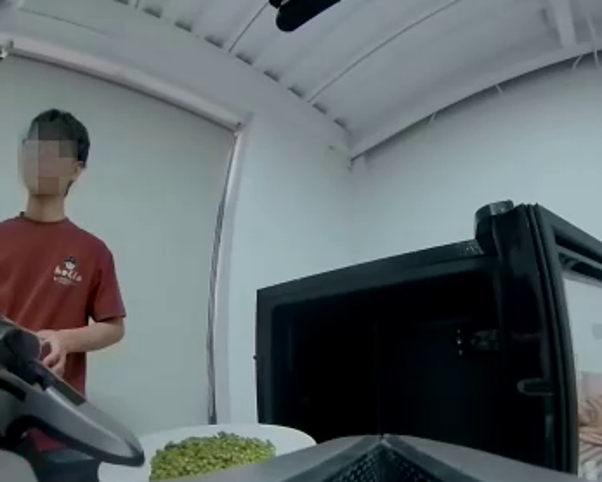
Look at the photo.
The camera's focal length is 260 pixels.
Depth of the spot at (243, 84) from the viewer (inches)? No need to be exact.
75 inches.

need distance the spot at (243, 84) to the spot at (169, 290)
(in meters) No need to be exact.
1.46 meters.

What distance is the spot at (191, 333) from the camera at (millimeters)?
1425 millimeters.

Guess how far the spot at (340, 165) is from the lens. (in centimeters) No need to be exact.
232 centimeters.

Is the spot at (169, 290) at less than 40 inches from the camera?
No.

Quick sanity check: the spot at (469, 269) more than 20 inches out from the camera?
No.

